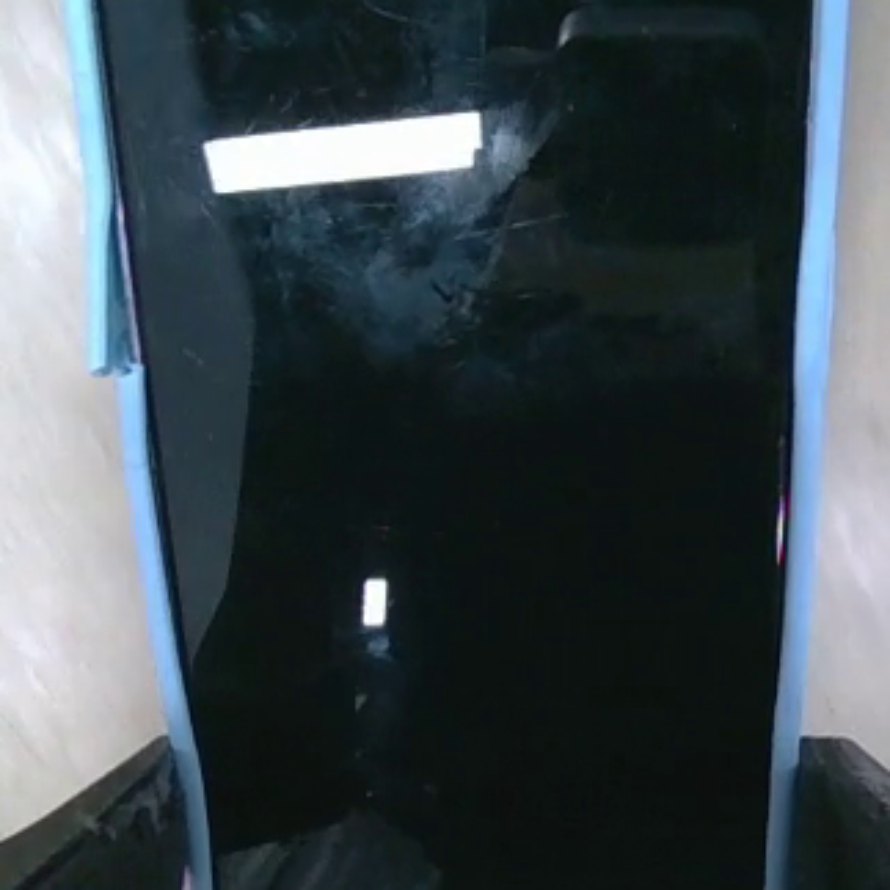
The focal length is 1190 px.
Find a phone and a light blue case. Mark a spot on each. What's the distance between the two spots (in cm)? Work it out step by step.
Phone: pixel (464, 106), depth ≈ 11.2 cm
Light blue case: pixel (114, 359), depth ≈ 12.1 cm
Difference in the image plane ≈ 4.3 cm
Depth difference = 12.1 − 11.2 = 0.9 cm
Straight-line distance = √(difference in the image plane² + depth difference²) = √(4.3² + 0.9²) = 4.4 cm
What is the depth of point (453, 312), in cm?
11.7
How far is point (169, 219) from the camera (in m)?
0.113
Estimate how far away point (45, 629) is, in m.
0.143
